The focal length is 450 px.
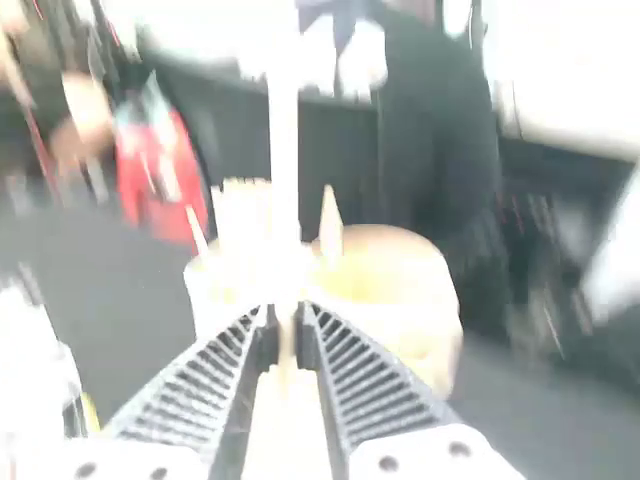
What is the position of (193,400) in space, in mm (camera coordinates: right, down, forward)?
(-23, 32, 87)

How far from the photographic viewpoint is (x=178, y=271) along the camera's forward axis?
0.49m

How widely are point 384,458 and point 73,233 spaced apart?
1.811ft

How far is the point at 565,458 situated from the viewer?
1.116 ft

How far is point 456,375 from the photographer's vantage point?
0.40m

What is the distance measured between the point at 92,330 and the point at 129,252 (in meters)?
0.12

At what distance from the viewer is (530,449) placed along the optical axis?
34.6 centimetres

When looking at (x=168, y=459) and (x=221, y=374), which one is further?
(x=221, y=374)

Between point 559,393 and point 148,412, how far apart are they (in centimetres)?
40.3

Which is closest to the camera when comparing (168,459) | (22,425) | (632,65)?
(168,459)

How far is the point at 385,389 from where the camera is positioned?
0.09m

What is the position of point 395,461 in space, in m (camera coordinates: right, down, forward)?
(0.013, 0.037, 0.074)

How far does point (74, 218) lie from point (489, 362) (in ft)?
1.64

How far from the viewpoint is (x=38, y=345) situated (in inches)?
15.62

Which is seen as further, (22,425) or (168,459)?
(22,425)

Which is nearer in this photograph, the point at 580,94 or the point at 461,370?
the point at 461,370

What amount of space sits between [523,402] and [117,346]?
0.35 m

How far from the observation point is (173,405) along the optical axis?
0.09 m

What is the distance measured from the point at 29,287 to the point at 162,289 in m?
0.13

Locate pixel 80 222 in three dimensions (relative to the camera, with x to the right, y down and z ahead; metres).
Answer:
(-0.287, -0.013, 0.560)

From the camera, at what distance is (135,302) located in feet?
1.48

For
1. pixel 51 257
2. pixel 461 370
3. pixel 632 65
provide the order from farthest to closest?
pixel 632 65, pixel 51 257, pixel 461 370

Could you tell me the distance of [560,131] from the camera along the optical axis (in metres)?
1.25
